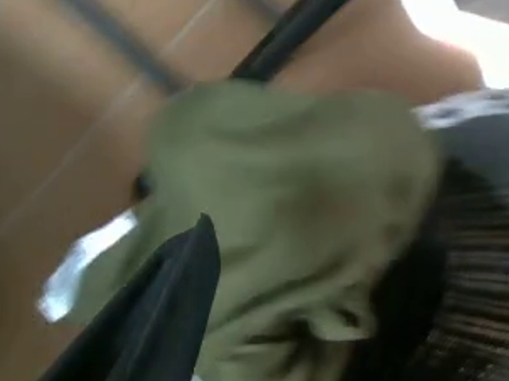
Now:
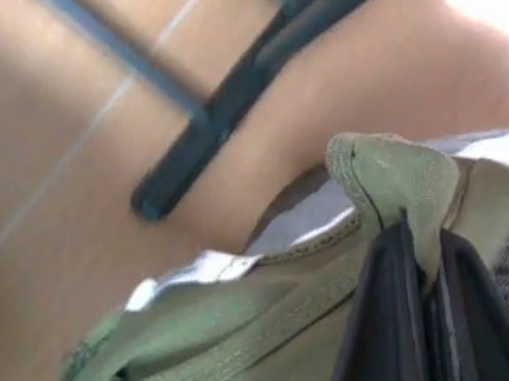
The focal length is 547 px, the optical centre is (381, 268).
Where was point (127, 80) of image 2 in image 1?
[135, 82]
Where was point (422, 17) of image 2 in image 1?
[394, 40]
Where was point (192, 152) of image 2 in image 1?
hidden
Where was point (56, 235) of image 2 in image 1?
[66, 213]
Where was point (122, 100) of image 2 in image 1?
[130, 99]
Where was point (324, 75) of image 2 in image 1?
[308, 84]
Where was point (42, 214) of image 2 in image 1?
[55, 195]
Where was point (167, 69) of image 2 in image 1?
[171, 74]
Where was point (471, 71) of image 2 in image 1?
[437, 87]
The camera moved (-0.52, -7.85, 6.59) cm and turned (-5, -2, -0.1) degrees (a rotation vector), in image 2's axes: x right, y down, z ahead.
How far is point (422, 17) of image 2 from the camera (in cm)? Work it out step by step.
In image 1: (394, 40)
Lens distortion: small
Without the rotation = (394, 40) rotated by (5, 2, 0.1) degrees = (415, -19)
Disparity in y = -19 − 17 = -36 px
Pixels from centre = -19 − 268 = -287 px
Depth = (focal length × move down − pixels from centre × move ahead) ÷ disparity = (547 × (-7.85) − (-287) × 6.59) ÷ (-36) = (-4293.95 − (-1891.33)) ÷ (-36) = -2402.62 ÷ (-36) = 66.7 cm
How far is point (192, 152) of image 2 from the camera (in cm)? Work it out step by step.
In image 1: hidden, so can't triangulate
Depth by eye ≈ 54.7 cm
